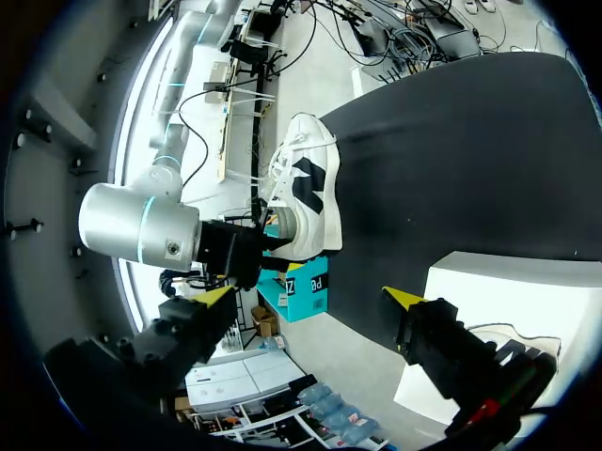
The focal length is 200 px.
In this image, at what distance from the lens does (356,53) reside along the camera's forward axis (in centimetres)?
90.6

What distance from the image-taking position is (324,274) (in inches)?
25.36

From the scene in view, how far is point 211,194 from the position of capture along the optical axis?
298.0 centimetres

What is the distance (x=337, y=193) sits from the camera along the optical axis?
598 mm

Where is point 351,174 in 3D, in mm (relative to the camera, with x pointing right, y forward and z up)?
(122, 542, 126)

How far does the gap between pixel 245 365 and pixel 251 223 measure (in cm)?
253.9

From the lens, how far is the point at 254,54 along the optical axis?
2.257 meters

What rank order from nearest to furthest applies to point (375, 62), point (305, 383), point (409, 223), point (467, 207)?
point (467, 207) < point (409, 223) < point (375, 62) < point (305, 383)

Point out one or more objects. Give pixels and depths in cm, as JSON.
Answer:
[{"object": "hanging shoe", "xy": [303, 193], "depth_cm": 32.6}]

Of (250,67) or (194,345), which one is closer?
(194,345)

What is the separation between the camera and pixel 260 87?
3340 mm

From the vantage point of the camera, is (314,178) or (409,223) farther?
(409,223)

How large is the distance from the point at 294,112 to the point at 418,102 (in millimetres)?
2315

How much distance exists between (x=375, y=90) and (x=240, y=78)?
382.8 cm

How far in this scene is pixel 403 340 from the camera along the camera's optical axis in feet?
0.233

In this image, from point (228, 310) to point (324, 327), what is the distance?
7.375ft

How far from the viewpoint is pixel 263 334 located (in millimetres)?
3011

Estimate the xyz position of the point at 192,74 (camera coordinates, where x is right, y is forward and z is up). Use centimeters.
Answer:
(-220.7, 252.4, 274.9)
